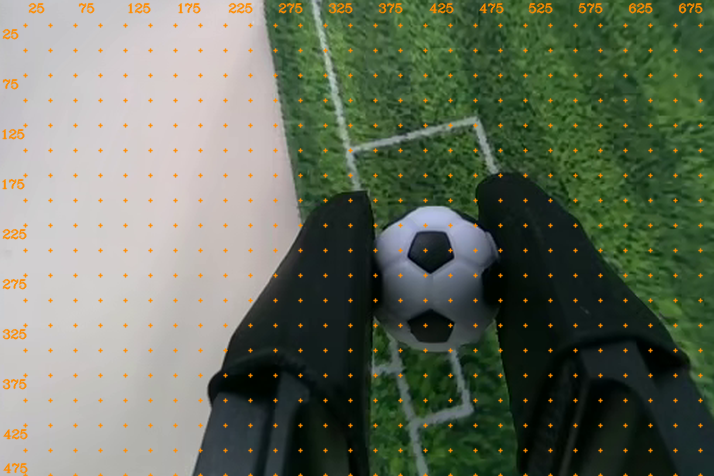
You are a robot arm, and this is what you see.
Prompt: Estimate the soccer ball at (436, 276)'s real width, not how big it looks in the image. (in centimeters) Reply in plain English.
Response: Around 1.5 cm across.

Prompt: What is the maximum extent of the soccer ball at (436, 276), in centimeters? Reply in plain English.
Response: 2.2 cm end to end.

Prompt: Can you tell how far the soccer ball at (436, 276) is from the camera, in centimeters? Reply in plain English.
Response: It's about 8.1 cm away.

